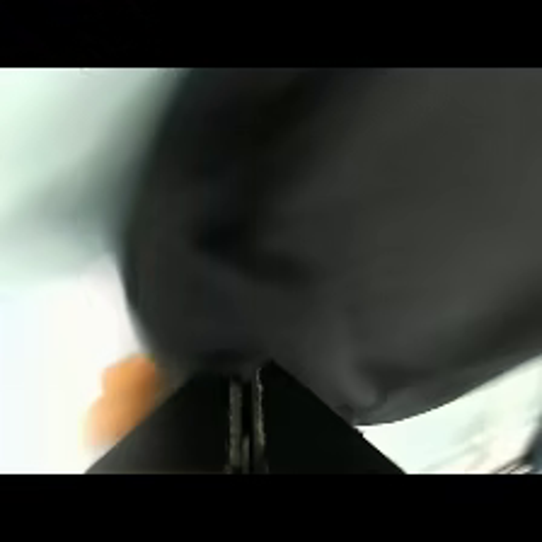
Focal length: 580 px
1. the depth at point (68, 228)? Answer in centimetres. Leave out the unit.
18.8
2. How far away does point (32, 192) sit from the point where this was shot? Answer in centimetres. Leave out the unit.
17.6
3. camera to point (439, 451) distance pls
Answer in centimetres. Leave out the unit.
46.3
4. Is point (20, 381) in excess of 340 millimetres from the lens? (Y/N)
N.
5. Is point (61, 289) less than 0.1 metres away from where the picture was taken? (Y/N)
N.
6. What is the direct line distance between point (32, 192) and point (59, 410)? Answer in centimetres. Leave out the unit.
8.5
